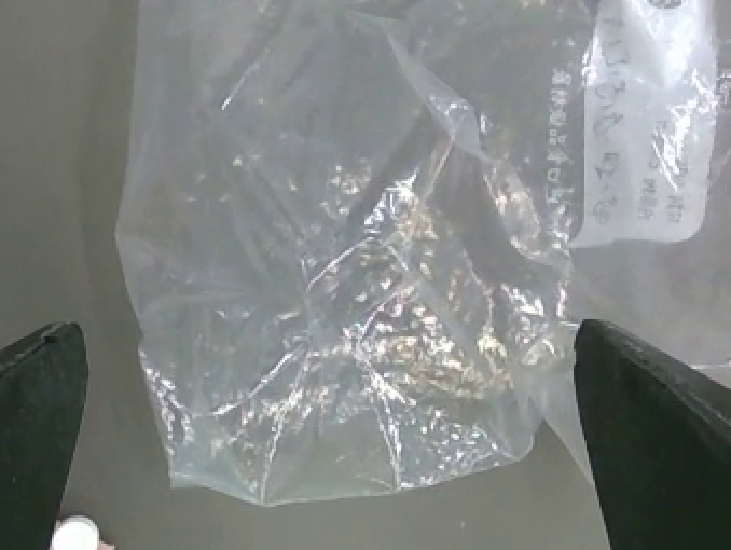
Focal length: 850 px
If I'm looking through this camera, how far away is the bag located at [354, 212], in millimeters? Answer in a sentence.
The bag located at [354, 212] is at a depth of 334 millimeters.
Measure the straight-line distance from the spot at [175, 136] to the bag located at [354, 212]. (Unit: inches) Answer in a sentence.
In the real scene, the spot at [175, 136] and the bag located at [354, 212] are separated by 3.0 inches, point to point.
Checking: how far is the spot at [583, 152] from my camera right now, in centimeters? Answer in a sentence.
From where the picture was taken, the spot at [583, 152] is about 35.5 centimeters away.
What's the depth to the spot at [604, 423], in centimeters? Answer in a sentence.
The z-distance from the camera to the spot at [604, 423] is 13.5 centimeters.
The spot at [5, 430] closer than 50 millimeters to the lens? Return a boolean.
False
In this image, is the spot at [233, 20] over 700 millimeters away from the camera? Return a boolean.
False
